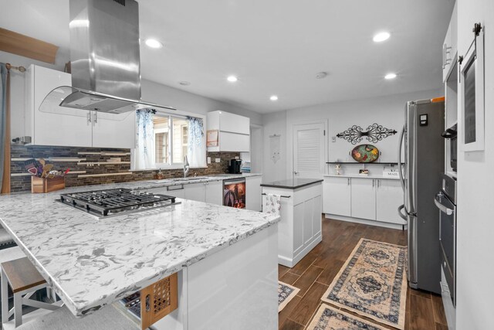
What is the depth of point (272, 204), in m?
2.77
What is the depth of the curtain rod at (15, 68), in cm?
236.9
